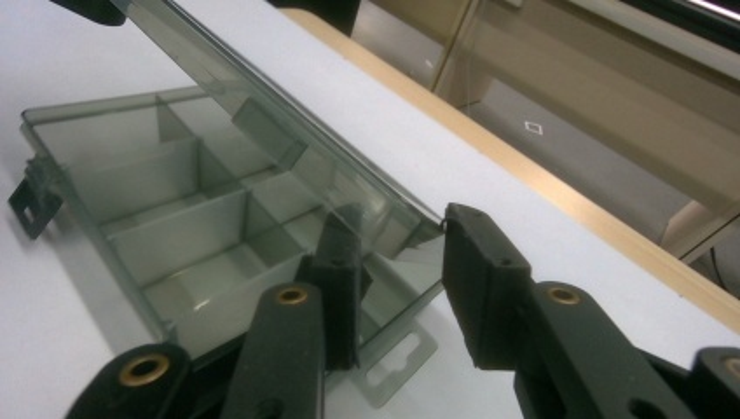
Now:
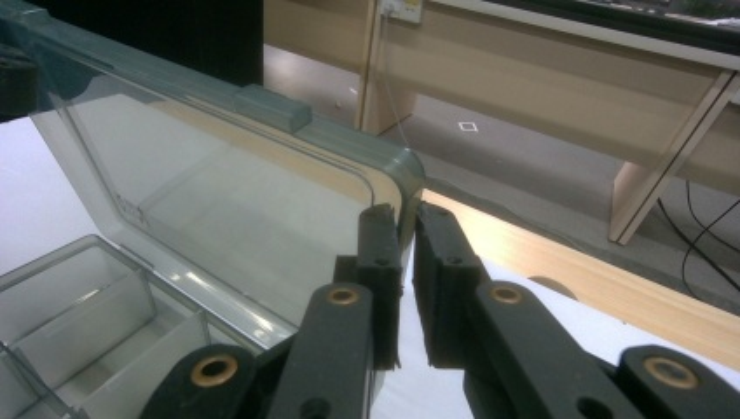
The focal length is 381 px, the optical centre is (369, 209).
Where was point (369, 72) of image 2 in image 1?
[453, 46]
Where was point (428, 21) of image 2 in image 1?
[528, 7]
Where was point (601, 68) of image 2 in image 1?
[698, 96]
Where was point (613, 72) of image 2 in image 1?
[710, 103]
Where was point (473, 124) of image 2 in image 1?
[540, 127]
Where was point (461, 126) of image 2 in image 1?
[527, 126]
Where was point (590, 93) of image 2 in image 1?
[677, 120]
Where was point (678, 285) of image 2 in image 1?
hidden
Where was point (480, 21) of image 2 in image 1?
[584, 19]
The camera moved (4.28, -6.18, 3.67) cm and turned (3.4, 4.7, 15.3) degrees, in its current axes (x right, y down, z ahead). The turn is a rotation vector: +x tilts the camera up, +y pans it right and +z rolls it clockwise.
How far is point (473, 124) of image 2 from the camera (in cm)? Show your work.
Match in image 1: (540, 127)
Lens distortion: small
Without the rotation = (540, 127) rotated by (-3.4, -4.7, -15.3) degrees = (479, 116)
Shift in y = 116 - 124 = -8 px, too small to triangulate
Depth by eye ≈ 215.3 cm
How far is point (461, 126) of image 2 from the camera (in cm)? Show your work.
Match in image 1: (527, 126)
Lens distortion: small
Without the rotation = (527, 126) rotated by (-3.4, -4.7, -15.3) degrees = (467, 118)
Shift in y = 118 - 126 = -8 px, too small to triangulate
Depth by eye ≈ 211.6 cm
